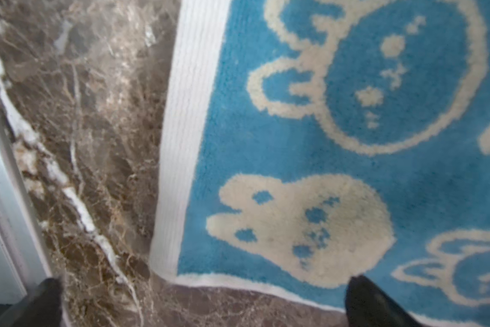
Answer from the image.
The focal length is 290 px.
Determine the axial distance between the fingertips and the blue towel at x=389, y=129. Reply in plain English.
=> Moving straight along its axis, the tool tip reaches the level of the blue towel at x=389, y=129 after 2.3 centimeters.
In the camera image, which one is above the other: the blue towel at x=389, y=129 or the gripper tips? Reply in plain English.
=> The blue towel at x=389, y=129 appears above the gripper tips in the camera image.
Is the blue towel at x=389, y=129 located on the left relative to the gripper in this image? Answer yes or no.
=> no
